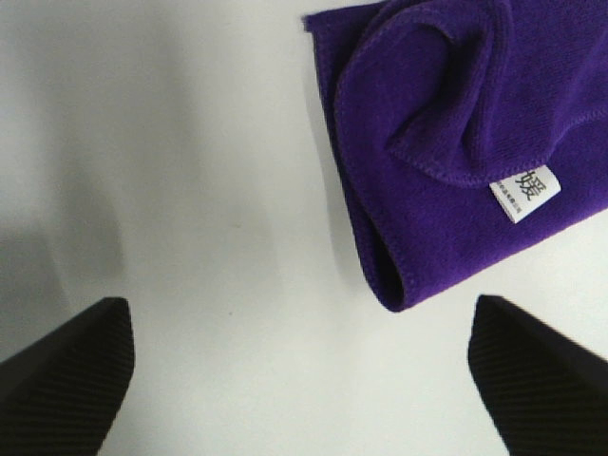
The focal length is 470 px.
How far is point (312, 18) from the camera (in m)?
0.185
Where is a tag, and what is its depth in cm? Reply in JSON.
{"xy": [524, 190], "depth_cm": 22.1}
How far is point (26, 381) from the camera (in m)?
0.079
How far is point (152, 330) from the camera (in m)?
0.176
